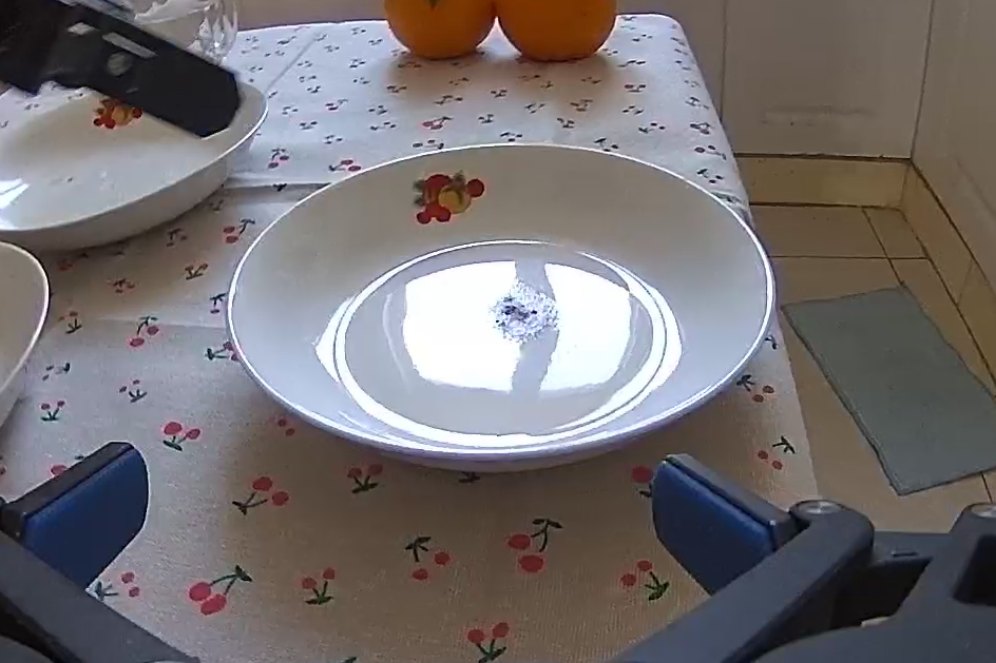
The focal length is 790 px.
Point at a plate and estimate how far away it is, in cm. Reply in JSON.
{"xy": [479, 305], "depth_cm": 28.4}
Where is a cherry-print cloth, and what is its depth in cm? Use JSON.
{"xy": [285, 543], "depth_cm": 21.0}
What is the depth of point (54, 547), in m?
0.095
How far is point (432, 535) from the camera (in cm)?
20.7
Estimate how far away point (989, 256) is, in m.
0.905
